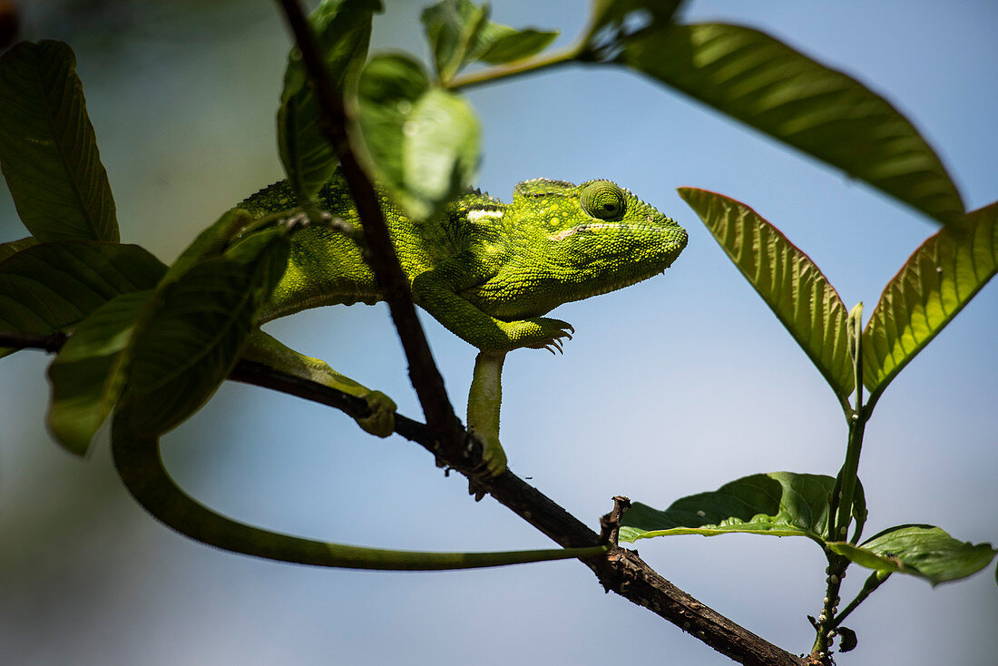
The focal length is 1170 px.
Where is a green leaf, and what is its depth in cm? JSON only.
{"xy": [800, 107], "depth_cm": 23.3}
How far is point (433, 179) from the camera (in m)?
0.22
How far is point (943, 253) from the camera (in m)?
0.34
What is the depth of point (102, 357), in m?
0.27
